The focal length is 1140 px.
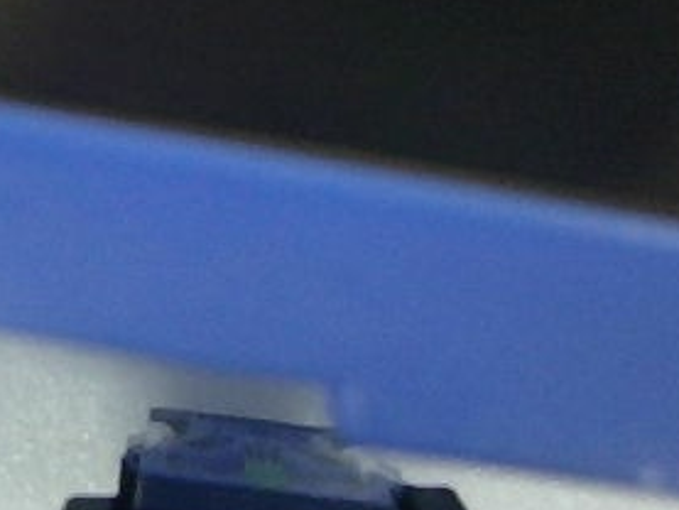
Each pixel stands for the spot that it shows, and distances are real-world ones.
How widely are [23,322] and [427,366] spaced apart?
22 millimetres

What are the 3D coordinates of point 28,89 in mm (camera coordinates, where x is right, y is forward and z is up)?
(-53, 190, 28)

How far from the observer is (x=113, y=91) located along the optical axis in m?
0.19

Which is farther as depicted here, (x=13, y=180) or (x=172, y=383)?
(x=172, y=383)

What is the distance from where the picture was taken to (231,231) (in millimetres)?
59

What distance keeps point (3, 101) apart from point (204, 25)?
37 mm

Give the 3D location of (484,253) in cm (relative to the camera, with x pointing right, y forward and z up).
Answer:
(0.8, 6.2, 0.0)

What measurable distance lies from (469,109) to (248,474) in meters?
0.09

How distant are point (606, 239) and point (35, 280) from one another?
30 millimetres

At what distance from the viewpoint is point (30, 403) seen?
0.17 metres

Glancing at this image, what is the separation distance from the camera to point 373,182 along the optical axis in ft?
0.20

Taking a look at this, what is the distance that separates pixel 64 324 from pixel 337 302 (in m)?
0.01

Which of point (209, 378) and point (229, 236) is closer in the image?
point (229, 236)

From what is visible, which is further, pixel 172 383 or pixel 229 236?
pixel 172 383

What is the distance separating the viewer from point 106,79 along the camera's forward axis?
0.631 feet

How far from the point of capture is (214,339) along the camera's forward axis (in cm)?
6.0

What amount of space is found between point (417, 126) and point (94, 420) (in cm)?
7.6

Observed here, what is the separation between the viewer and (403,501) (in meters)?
0.15

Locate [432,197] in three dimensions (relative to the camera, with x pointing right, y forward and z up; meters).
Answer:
(0.005, 0.061, 0.003)

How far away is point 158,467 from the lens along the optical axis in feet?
0.47

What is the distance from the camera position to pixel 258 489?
13.9 cm
